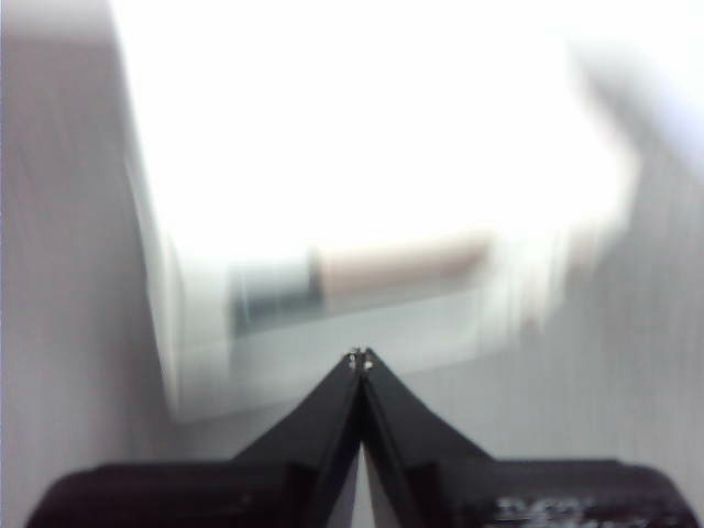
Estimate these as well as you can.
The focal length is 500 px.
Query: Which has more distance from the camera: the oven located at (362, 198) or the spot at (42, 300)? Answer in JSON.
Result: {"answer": "spot at (42, 300)"}
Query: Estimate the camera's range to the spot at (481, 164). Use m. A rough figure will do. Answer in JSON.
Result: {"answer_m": 0.36}
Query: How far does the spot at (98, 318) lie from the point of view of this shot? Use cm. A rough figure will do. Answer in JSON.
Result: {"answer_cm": 43}
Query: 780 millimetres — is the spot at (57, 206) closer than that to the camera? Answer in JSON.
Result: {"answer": true}
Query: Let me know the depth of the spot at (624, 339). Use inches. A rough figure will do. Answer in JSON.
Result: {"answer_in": 23}
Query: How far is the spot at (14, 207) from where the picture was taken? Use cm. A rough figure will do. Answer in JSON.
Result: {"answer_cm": 47}
